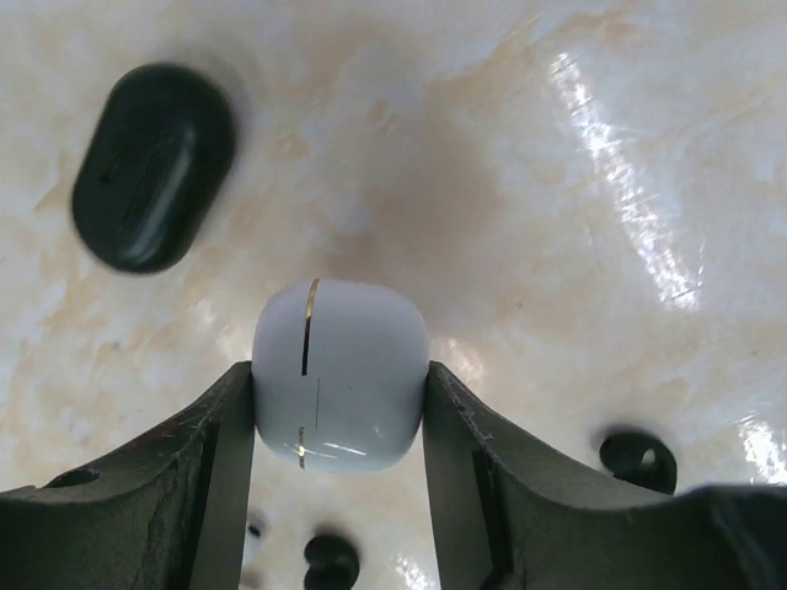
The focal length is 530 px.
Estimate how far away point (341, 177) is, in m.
0.162
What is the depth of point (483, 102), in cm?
14.7
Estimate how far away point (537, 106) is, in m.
0.145
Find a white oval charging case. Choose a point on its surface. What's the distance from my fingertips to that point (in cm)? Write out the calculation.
Where the fingertips would meet: pixel (342, 372), depth ≈ 14.9 cm
White oval charging case: pixel (340, 350), depth ≈ 12.4 cm
Forward = object depth - fingertip depth = 12.4 - 14.9 = -2.5 cm
Right of the fingertips ≈ 0.0 cm
Down from the fingertips ≈ -0.8 cm
Straight-line distance = √(forward² + right² + down²) = √((-2.5)² + 0.0² + (-0.8)²) = 2.6 cm
